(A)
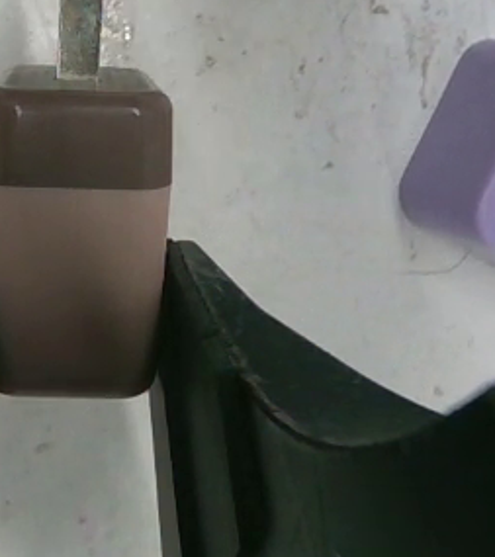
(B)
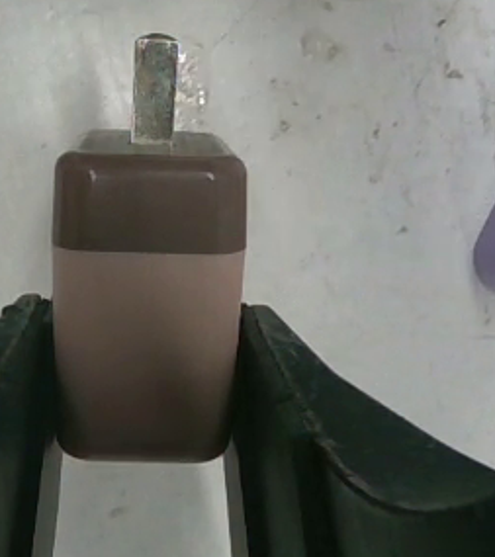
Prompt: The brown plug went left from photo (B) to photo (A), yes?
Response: Yes.

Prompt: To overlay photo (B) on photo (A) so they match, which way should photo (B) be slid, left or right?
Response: Left.

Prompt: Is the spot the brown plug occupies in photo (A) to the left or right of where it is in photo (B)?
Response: Left.

